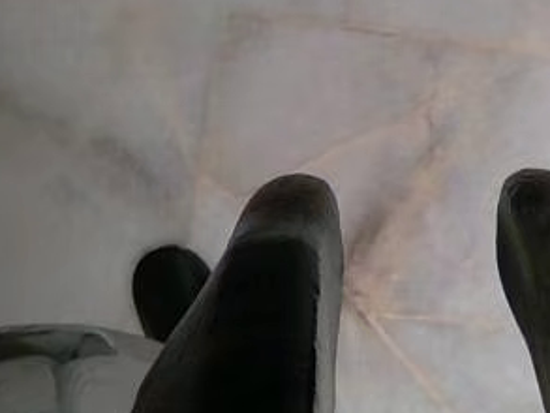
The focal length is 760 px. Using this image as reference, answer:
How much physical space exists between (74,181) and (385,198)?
0.892 ft

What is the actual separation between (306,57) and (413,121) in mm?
110

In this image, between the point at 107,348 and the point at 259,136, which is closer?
the point at 107,348

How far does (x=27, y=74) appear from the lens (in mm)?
678

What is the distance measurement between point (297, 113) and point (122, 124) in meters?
0.153

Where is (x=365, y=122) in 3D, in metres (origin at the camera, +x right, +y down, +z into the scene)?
(0.079, -0.074, 0.656)

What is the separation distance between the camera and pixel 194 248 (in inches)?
26.18

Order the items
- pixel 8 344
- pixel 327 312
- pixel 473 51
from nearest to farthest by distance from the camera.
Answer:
1. pixel 327 312
2. pixel 8 344
3. pixel 473 51

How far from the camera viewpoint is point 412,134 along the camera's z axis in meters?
0.653

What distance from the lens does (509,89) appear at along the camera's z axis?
0.648 metres

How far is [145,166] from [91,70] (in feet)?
0.323

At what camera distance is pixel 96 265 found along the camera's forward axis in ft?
2.200

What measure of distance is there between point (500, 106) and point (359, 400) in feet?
0.929

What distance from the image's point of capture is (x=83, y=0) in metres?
0.676

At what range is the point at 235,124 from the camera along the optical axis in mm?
664

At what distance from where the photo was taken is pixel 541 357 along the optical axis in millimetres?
80

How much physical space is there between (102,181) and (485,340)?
35.9 cm

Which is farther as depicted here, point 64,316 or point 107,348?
point 64,316

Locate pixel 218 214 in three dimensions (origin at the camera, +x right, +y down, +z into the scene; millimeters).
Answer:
(-48, 6, 663)

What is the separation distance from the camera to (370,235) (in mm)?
654

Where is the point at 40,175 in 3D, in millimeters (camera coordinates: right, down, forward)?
(-203, -28, 675)

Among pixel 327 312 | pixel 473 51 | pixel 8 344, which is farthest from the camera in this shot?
pixel 473 51
